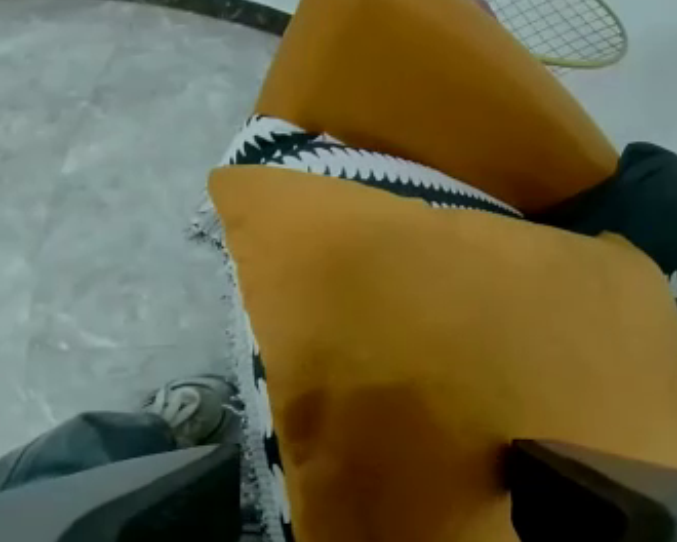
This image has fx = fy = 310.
[request] Give me the depth of the point at 468,64. Round it. Answer in a sentence.
[reply] The point at 468,64 sits 25 centimetres from the camera.
[request] how far the point at 380,173 from the point at 468,64
Round it. Answer in a sentence.
[reply] The point at 380,173 and the point at 468,64 sit about 14 centimetres from each other.
[request] From the camera, how far is the point at 499,52? Round it. Answer in a sentence.
[reply] Along the camera's viewing axis, the point at 499,52 is 24 centimetres out.
[request] Camera distance of the point at 394,183? Round it. Answer in a sentence.
[reply] In this image, the depth of the point at 394,183 is roughly 32 centimetres.
